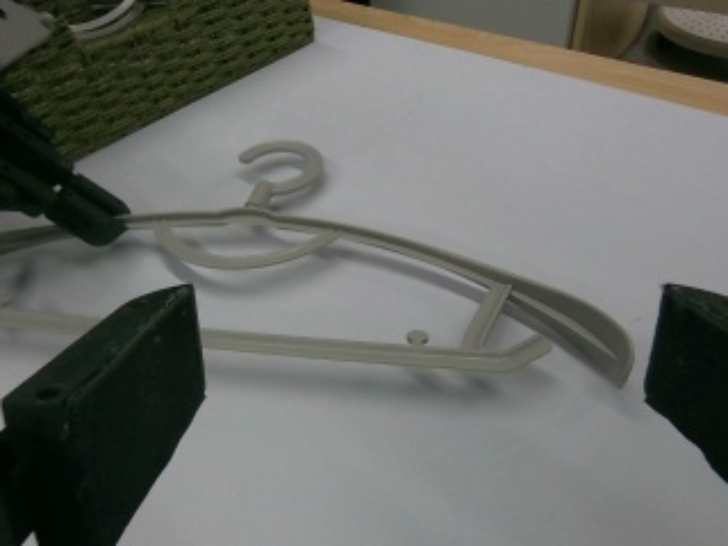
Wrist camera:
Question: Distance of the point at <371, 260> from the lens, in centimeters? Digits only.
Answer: 29.3

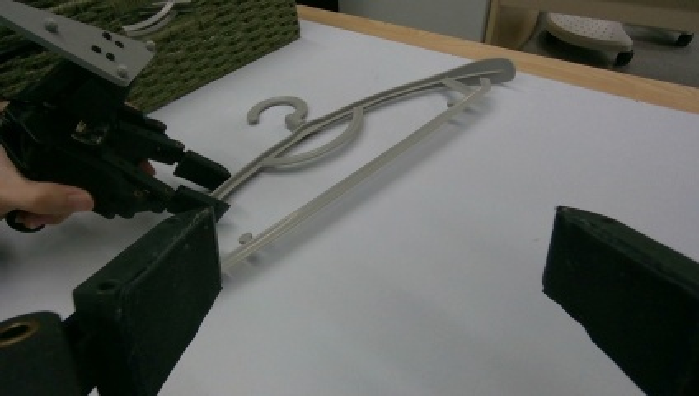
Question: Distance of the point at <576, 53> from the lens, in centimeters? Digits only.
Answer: 161.8

